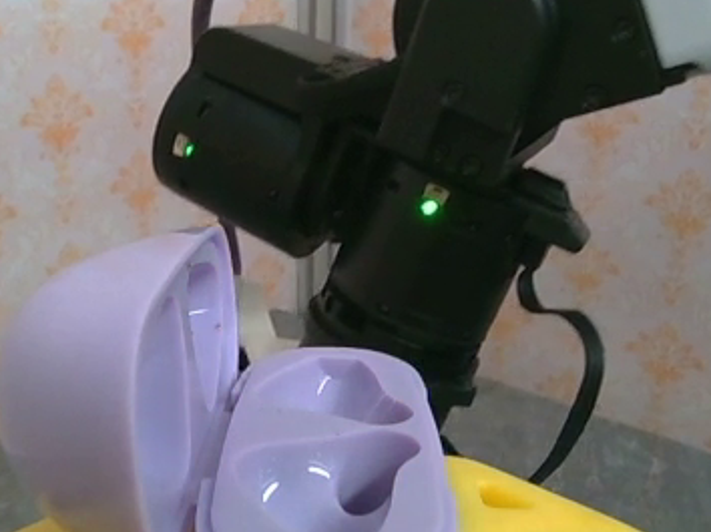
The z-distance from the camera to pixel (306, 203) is 0.25 meters.
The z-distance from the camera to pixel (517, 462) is 0.56 meters.
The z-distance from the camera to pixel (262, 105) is 0.25 meters.
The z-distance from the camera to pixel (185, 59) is 0.63 meters.
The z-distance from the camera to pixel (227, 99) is 0.26 meters.
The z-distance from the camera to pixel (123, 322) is 0.06 meters.
